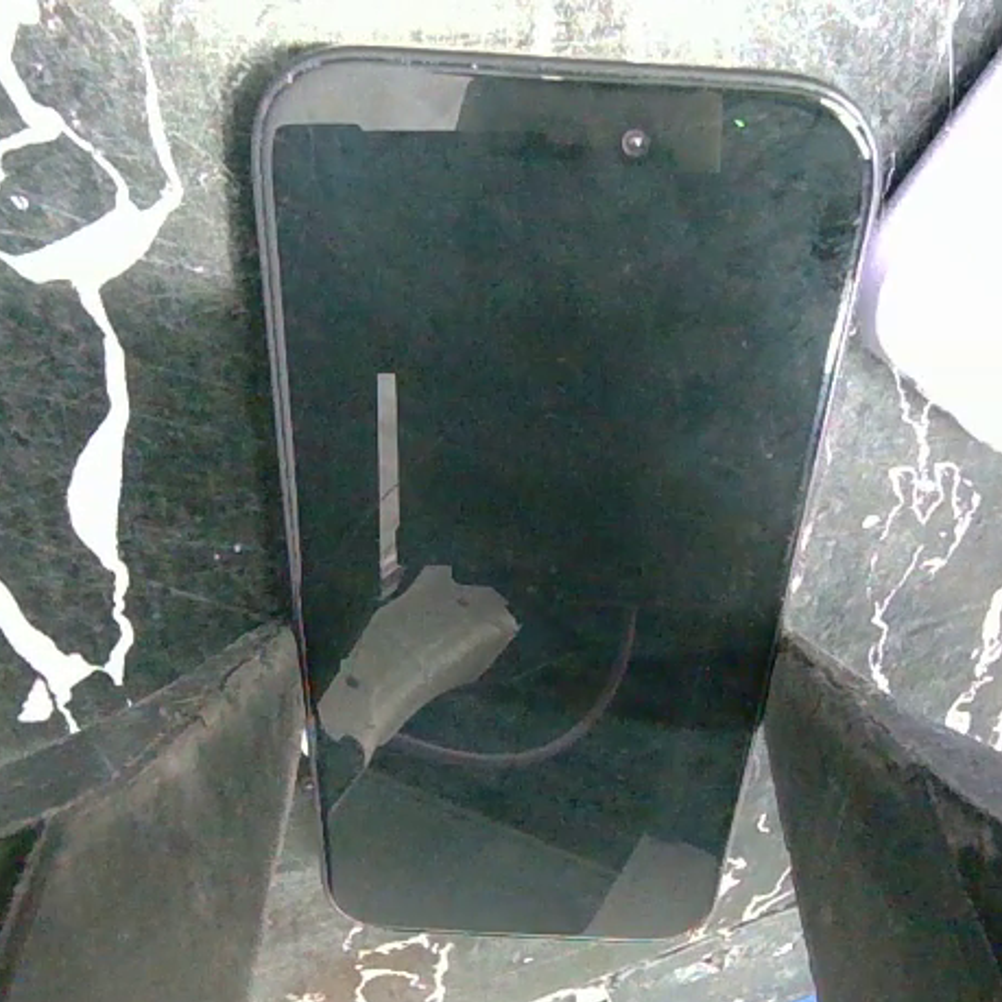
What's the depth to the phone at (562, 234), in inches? Approximately 4 inches.
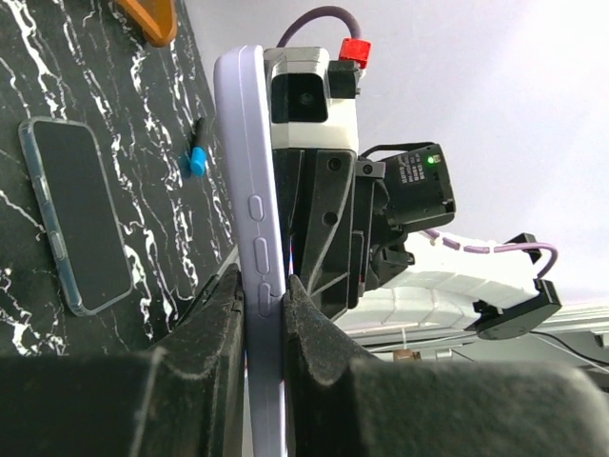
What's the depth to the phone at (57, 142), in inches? Approximately 12 inches.
